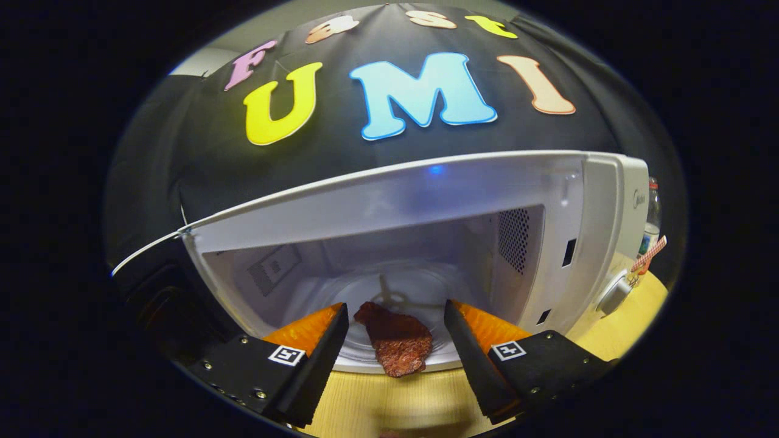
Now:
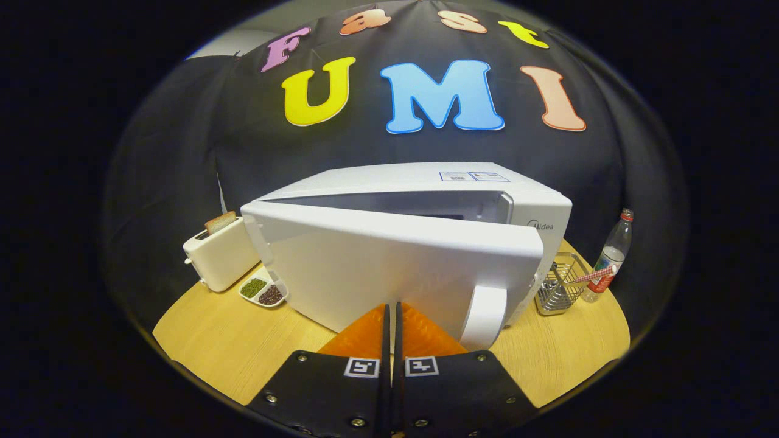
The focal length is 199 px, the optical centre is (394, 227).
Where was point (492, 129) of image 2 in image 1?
[485, 122]
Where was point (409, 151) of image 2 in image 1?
[393, 157]
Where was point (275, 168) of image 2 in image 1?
[240, 197]
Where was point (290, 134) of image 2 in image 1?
[253, 155]
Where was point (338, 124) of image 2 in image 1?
[306, 137]
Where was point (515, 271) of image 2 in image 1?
moved
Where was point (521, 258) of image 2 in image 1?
moved
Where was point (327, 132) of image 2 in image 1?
[295, 148]
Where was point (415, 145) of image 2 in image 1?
[399, 151]
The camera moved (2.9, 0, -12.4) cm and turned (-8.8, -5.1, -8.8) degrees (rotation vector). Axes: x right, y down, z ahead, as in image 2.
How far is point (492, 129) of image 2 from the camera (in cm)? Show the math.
Match in image 1: (485, 122)
Lens distortion: too large to triangulate
Estimated depth ≈ 43.9 cm
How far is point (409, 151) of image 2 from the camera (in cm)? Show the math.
Match in image 1: (393, 157)
Lens distortion: too large to triangulate
Estimated depth ≈ 53.9 cm
